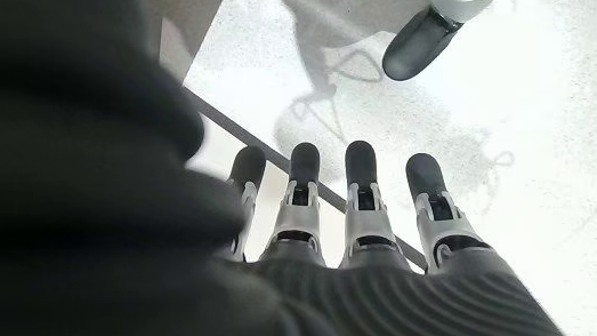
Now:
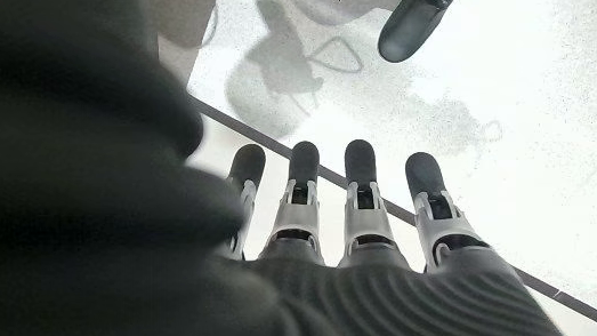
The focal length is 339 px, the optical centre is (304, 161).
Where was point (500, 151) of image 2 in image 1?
[495, 184]
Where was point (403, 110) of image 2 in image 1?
[401, 130]
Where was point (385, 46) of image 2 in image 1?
[389, 63]
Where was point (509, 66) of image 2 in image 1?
[514, 99]
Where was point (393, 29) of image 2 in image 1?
[399, 46]
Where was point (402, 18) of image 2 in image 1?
[410, 36]
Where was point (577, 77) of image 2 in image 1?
[582, 118]
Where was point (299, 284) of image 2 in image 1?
on the gripper
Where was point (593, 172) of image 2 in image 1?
[589, 218]
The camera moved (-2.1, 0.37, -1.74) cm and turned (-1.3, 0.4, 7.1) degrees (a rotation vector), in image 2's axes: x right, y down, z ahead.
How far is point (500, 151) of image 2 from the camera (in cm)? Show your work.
In image 1: (495, 184)
Lens distortion: small
With the camera's turn undone = (495, 184) rotated by (1.3, -0.4, -7.1) degrees = (493, 153)
Parallax in x = 493 - 500 = -7 px, too small to triangulate
Depth by eye ≈ 57.1 cm
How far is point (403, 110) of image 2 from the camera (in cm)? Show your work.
In image 1: (401, 130)
Lens distortion: small
With the camera's turn undone = (401, 130) rotated by (1.3, -0.4, -7.1) degrees = (394, 111)
Parallax in x = 394 - 403 = -9 px, too small to triangulate
Depth by eye ≈ 58.3 cm
